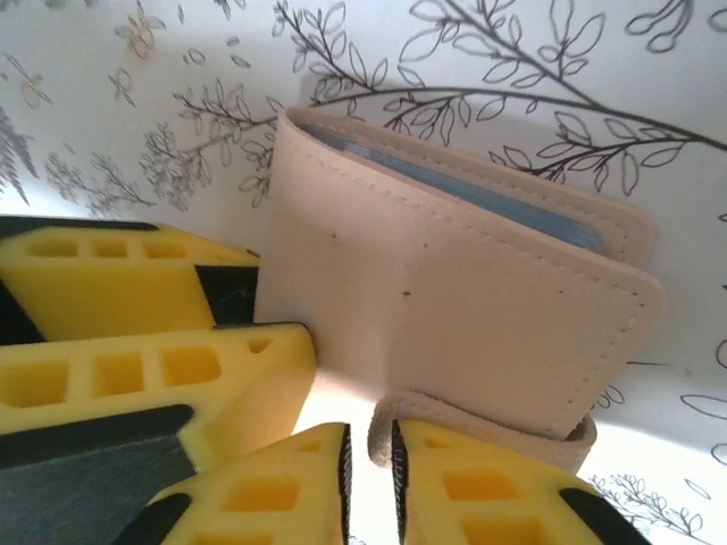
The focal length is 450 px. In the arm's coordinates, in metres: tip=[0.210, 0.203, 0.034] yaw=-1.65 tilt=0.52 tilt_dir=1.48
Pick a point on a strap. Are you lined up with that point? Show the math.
Strap: pixel (489, 424)
Going straight down, the gripper lands at: (380, 429)
Error right in the picture ≈ 0.022 m
Error up in the picture ≈ 0.008 m
Picture right, in the arm's axes = (cos(yaw), sin(yaw)) = (cos(-1.65), sin(-1.65)) = (-0.079, -0.997)
Picture up, in the arm's axes = (-sin(yaw), cos(yaw)) = (0.997, -0.079)
Move = error right · picture right + error up · picture up = 0.022 · (-0.079, -0.997) + 0.008 · (0.997, -0.079) = (0.006, -0.023) m
Goal = tip + move = (0.210, 0.203) + (0.006, -0.023) = (0.216, 0.180) m
Length of the move = √(0.006² + (-0.023)²) = 0.024 m
Lined up (within 0.02 m)? 0.024 ≥ 0.02, so no
